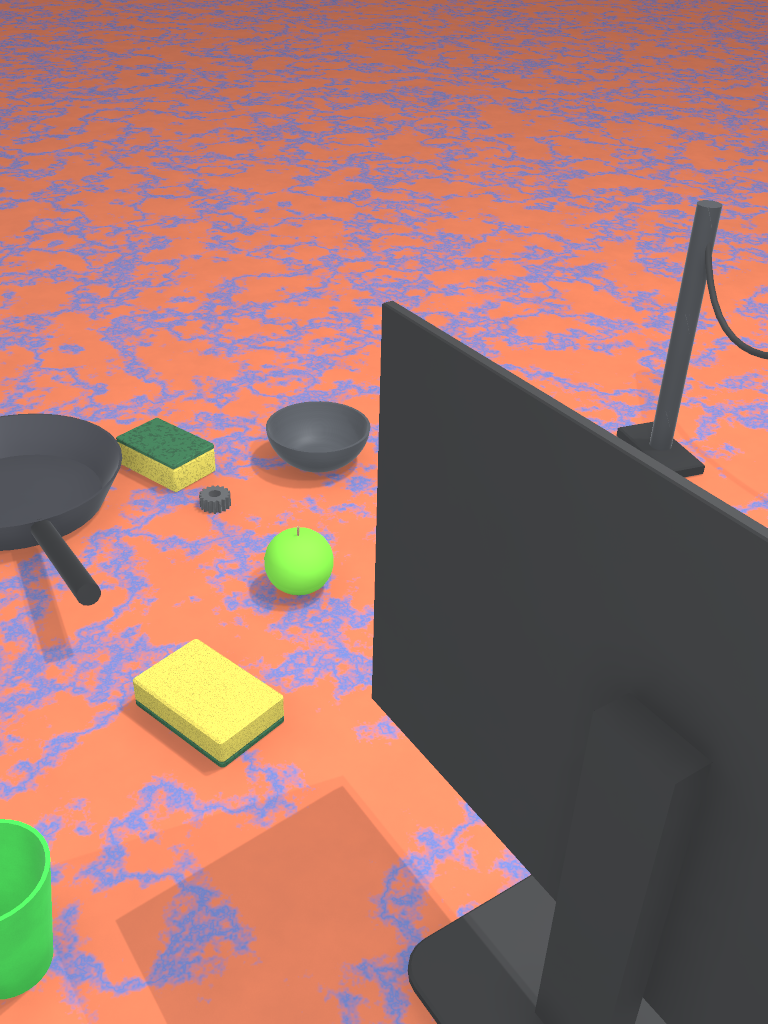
The camera is separated from the sponge located at column 209, row 702 by 86.0 centimeters.
The camera is separated from the gear located at column 215, row 499 by 114.0 centimeters.
The camera is separated from the spot at column 199, row 674 by 88.8 centimeters.
The camera is separated from the spot at column 347, row 414 by 126.2 centimeters.
The camera is separated from the bowl located at column 318, row 435 by 127.2 centimeters.
The camera is separated from the spot at column 277, row 735 by 87.3 centimeters.
A string stretched from the spot at column 325, row 787 to the spot at column 54, row 475 would measure 56.1 centimeters.
Relative to the camera, the spot at column 325, row 787 sits at a depth of 82.8 centimeters.
